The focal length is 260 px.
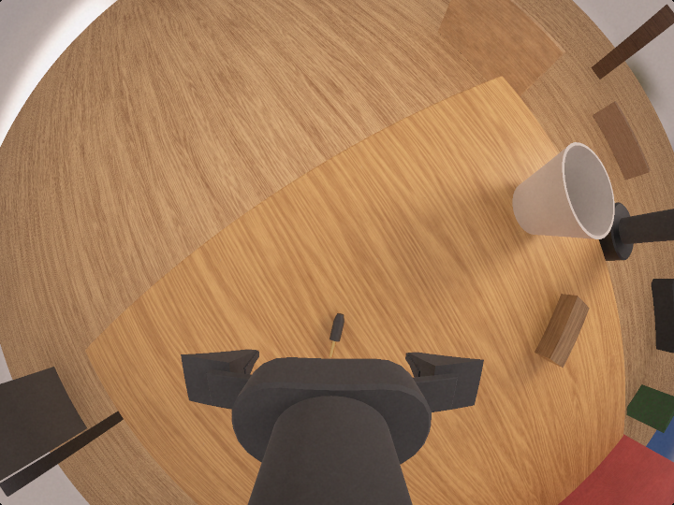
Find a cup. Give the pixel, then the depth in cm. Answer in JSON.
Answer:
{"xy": [551, 201], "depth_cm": 17.2}

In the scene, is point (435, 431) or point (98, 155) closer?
point (435, 431)

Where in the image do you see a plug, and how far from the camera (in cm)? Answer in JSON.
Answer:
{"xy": [336, 331], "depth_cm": 23.2}

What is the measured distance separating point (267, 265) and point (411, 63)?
1.474m

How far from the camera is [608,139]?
3.584ft

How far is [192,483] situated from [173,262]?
109.3 centimetres

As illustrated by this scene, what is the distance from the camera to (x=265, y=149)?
3.696 feet

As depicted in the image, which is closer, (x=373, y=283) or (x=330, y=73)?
(x=373, y=283)

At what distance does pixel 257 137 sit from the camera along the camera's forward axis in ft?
3.708

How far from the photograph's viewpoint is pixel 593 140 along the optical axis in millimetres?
1119

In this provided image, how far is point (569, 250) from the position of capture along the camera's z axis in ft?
0.796

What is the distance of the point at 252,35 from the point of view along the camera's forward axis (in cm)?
116.8

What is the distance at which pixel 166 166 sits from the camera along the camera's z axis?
1.131 meters

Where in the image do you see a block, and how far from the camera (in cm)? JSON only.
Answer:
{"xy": [563, 329], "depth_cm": 21.1}

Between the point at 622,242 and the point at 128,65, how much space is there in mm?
2669

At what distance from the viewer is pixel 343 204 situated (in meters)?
0.248

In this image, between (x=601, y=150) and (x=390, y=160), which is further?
(x=601, y=150)

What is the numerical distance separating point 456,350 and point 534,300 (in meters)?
0.115

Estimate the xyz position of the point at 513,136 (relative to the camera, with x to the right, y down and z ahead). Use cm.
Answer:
(21.9, -14.4, 25.0)

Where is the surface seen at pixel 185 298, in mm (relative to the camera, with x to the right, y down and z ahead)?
(-162, 50, 245)
